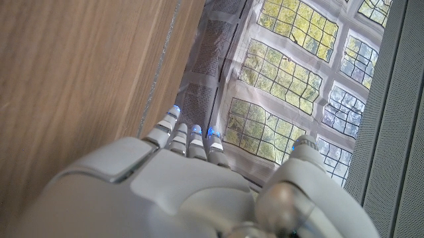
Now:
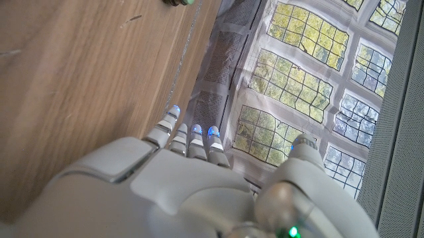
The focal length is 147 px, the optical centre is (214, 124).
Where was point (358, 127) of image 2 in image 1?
[345, 119]
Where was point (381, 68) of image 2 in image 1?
[369, 60]
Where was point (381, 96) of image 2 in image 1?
[368, 88]
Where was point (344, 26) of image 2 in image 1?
[333, 16]
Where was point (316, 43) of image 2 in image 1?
[306, 34]
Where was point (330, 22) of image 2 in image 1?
[321, 13]
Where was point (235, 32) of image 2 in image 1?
[224, 21]
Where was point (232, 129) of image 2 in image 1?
[223, 122]
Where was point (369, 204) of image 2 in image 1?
[354, 194]
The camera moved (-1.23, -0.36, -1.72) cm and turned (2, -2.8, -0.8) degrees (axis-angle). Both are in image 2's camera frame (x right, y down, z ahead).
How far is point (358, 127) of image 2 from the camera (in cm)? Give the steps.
In image 1: (345, 119)
Lens distortion: small
Corrected for the turn = (345, 119) rotated by (-2, 2.8, 0.8) degrees = (358, 126)
Shift in y = 126 - 127 = -1 px, too small to triangulate
Estimated depth ≈ 64.5 cm
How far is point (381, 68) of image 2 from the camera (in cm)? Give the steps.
In image 1: (369, 60)
Lens distortion: small, but non-square pixels can throw off triangulation
Estimated depth ≈ 65.3 cm
